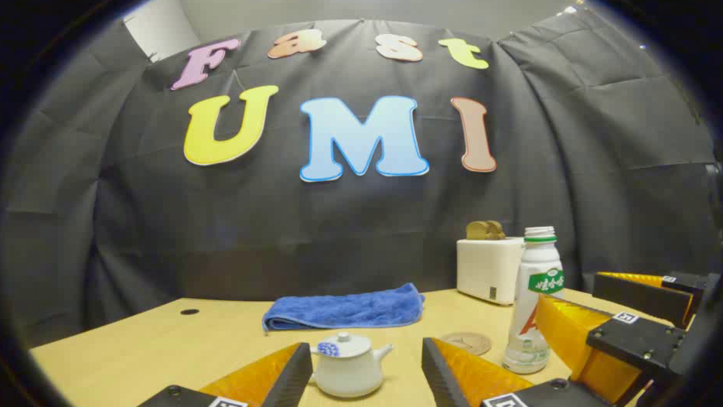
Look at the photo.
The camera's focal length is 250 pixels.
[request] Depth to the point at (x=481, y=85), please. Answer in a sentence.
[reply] From where the picture was taken, the point at (x=481, y=85) is about 85.2 centimeters away.
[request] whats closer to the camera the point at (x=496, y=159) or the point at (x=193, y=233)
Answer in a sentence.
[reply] Between the point at (x=193, y=233) and the point at (x=496, y=159), the nearer to the camera turns out to be the point at (x=193, y=233).
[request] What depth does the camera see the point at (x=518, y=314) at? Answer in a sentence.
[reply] The z-distance from the camera to the point at (x=518, y=314) is 22.0 centimeters.
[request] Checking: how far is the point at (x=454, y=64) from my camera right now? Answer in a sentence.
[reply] From the lens, the point at (x=454, y=64) is about 86.4 centimeters away.
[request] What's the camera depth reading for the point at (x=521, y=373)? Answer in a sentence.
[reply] From the viewpoint of this photo, the point at (x=521, y=373) is 19.2 centimeters away.
